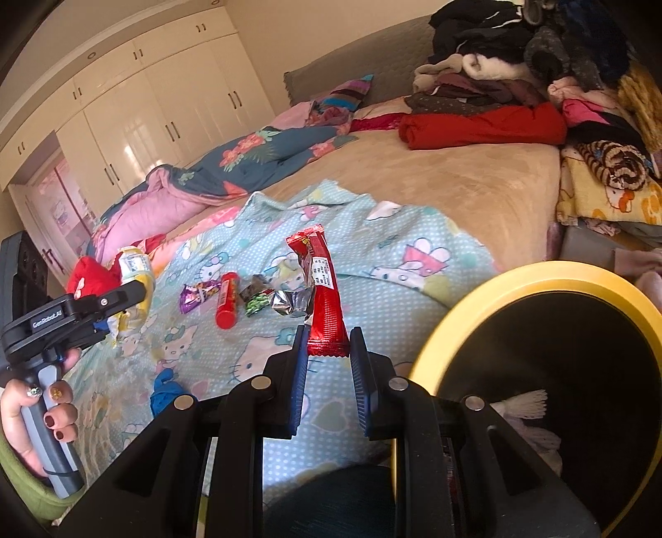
farther from camera (point x=507, y=183 vs point x=251, y=60)	point x=251, y=60
farther target (point x=263, y=91, point x=389, y=155)	point x=263, y=91
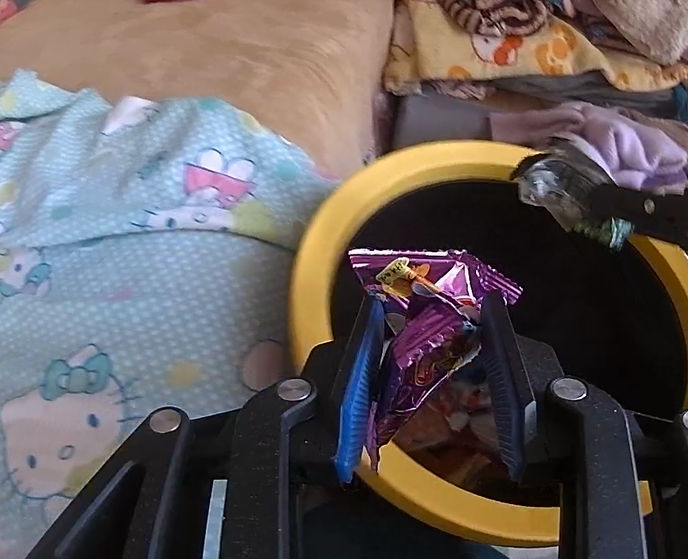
farther from camera (point x=383, y=485 vs point x=279, y=55)	point x=279, y=55
farther target (point x=238, y=357, point x=567, y=45)	point x=567, y=45
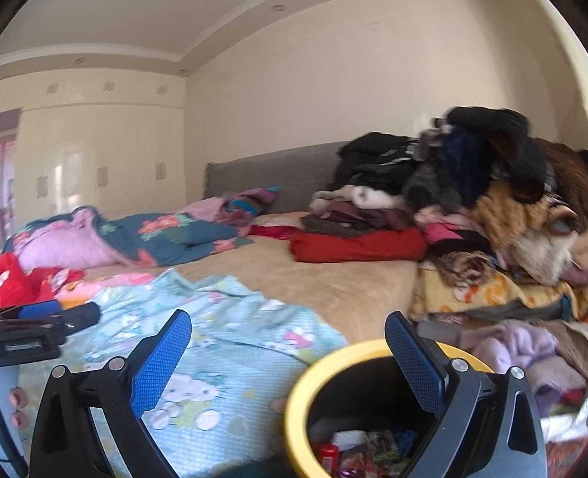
farther from camera (point x=96, y=165 vs point x=439, y=103)	point x=96, y=165
farther target (point x=434, y=297, point x=375, y=297)	point x=434, y=297
